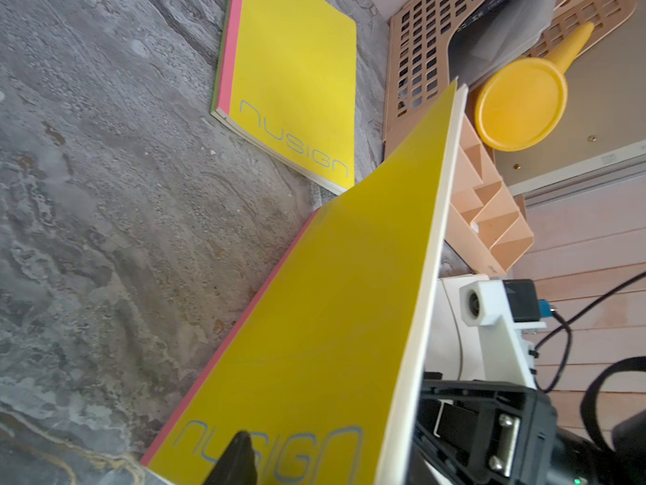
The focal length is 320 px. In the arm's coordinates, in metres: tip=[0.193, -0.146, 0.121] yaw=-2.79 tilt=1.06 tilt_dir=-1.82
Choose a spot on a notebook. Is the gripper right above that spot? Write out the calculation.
Notebook: at (285, 83)
Going straight down, the gripper lands at: (216, 422)
Offset right in the image ≈ 0.054 m
Offset up in the image ≈ 0.244 m
Image right, in the arm's axes = (cos(yaw), sin(yaw)) = (cos(-2.79), sin(-2.79)) = (-0.939, -0.344)
Image up, in the arm's axes = (-sin(yaw), cos(yaw)) = (0.344, -0.939)
Move = offset right * image right + offset up * image up = 0.054 * (-0.939, -0.344) + 0.244 * (0.344, -0.939) = (0.033, -0.248) m
New position = tip + move = (0.193, -0.146) + (0.033, -0.248) = (0.226, -0.394) m
Distance to move = sqrt(0.033^2 + (-0.248)^2) = 0.250 m
Lined up (within 0.02 m)? 0.250 >= 0.02, so no
